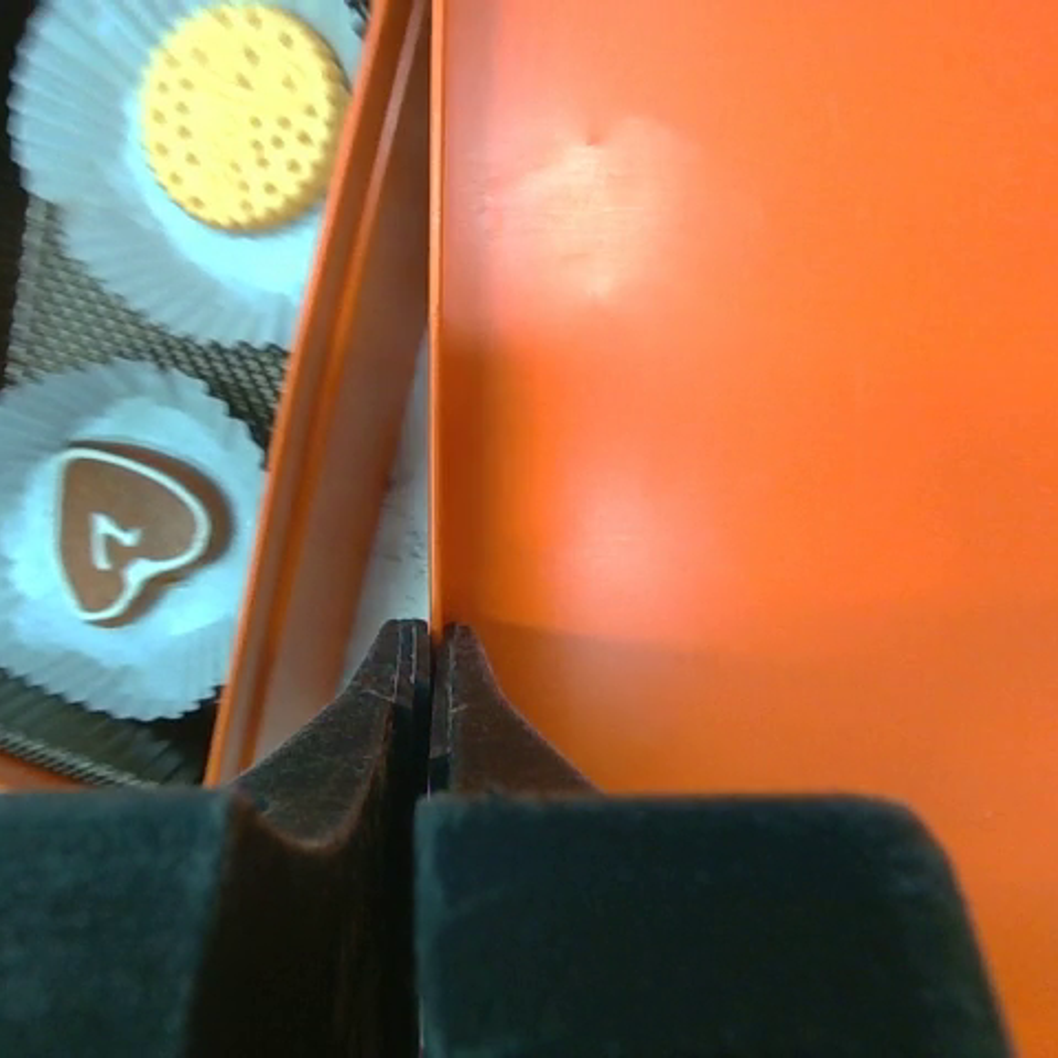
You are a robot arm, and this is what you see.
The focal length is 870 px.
How far is the brown heart at [146, 519] located from the white paper cup at [146, 671]?
Options: 1.6 inches | 2.8 inches
1.6 inches
How wide do my fingers need to spread to hold the brown heart at [146, 519]?
Options: 1.0 inches | 1.8 inches
1.8 inches
What is the distance between the camera and the white paper cup at [146, 671]?
Options: 8.7 inches | 27.6 inches | 15.5 inches
8.7 inches
